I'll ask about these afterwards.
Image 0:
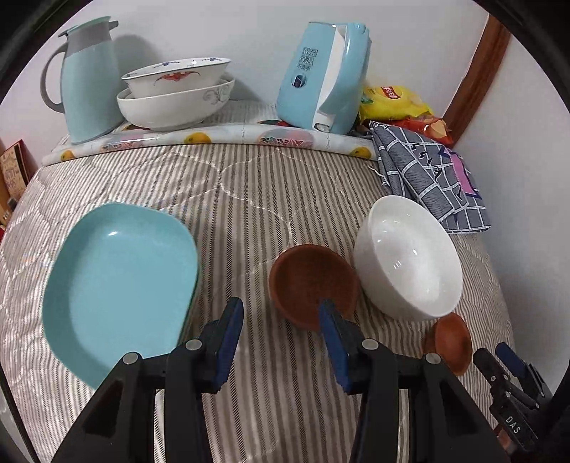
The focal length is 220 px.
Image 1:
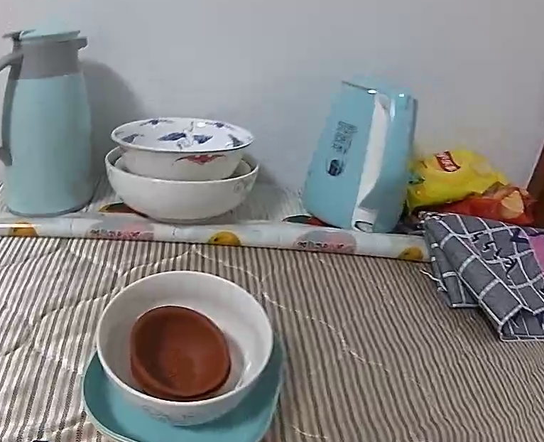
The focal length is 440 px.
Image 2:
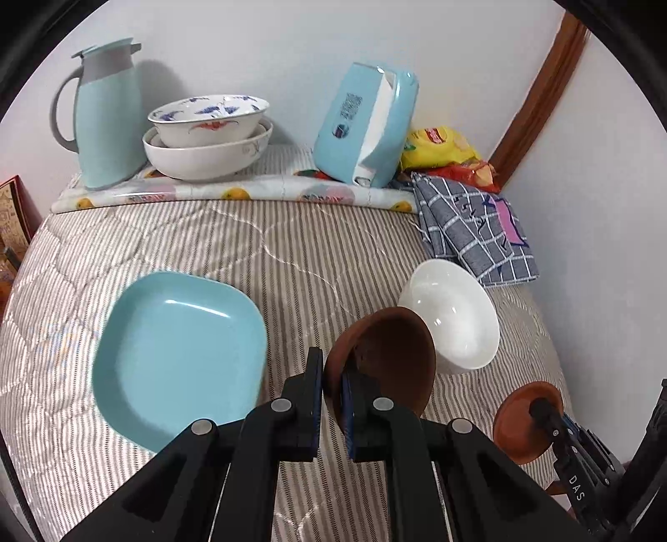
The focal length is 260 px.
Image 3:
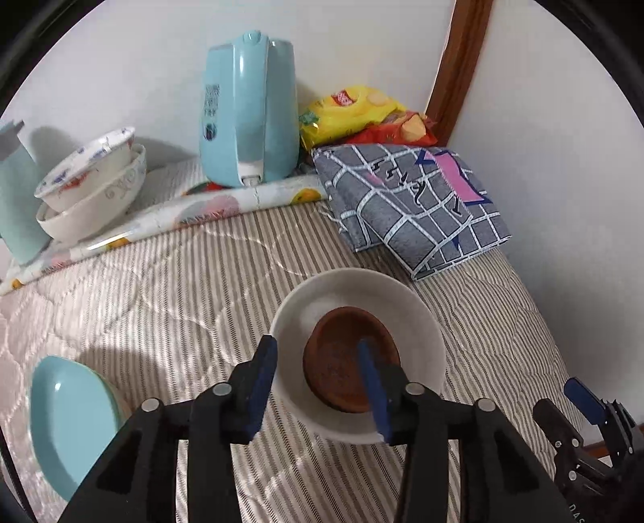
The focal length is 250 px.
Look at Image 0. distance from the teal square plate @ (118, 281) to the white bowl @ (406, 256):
27.7 cm.
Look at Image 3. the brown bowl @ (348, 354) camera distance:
16.0 cm.
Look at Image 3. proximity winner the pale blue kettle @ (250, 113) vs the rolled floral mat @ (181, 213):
The pale blue kettle.
